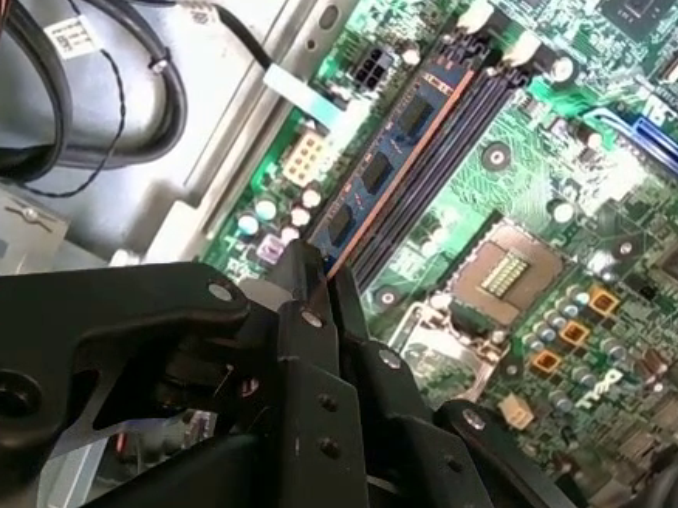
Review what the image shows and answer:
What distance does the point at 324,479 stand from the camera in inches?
2.87

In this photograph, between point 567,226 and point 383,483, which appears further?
point 567,226

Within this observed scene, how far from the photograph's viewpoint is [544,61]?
226 mm

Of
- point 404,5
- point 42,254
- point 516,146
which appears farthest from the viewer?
point 516,146

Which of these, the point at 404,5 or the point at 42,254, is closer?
the point at 42,254

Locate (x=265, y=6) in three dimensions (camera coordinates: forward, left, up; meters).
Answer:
(0.241, 0.029, 0.095)

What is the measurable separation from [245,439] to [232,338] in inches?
0.98

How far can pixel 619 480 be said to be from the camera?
307mm

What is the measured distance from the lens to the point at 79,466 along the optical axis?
0.219 metres

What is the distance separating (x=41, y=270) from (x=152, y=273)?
136 millimetres

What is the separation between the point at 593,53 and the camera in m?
0.245

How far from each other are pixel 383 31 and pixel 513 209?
9.2 centimetres

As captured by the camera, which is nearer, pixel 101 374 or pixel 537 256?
pixel 101 374

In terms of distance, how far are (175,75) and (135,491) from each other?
19.8 centimetres

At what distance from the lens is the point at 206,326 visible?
0.325 feet

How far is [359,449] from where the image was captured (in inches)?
3.26

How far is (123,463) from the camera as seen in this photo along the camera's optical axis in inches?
9.54

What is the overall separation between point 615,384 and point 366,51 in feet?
0.671

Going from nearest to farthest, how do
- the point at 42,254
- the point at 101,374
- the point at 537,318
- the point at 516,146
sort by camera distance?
the point at 101,374, the point at 42,254, the point at 516,146, the point at 537,318

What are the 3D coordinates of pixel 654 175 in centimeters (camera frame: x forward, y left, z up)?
(26.8, -13.1, 3.2)

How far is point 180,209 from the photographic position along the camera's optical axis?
0.258 meters

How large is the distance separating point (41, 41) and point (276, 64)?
0.088 m

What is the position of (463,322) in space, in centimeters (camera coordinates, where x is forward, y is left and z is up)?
(28.7, -5.7, -3.2)
